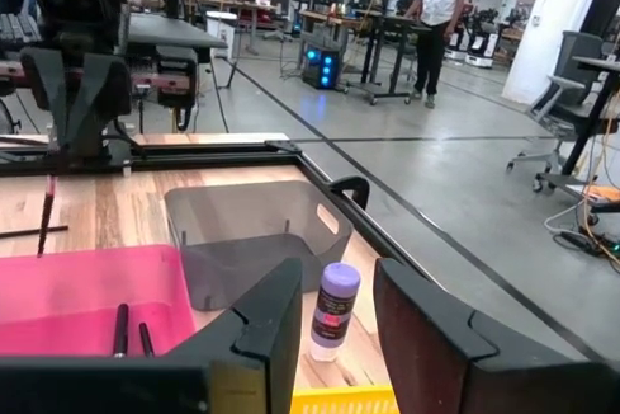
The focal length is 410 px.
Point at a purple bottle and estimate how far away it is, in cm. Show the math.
Pixel: (341, 276)
Edges: (315, 308), (350, 316)
Size in the image = sqrt((350 - 315)^2 + (316 - 308)^2) = 36 px
Real size: about 3.1 cm
Depth = focal length * real size / size in the image = 410 * 3.1 / 36 = 35.3 cm
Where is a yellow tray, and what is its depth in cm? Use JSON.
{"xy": [344, 409], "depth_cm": 30.8}
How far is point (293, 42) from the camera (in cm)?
673.8
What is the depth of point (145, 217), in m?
0.578
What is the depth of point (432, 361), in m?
0.068
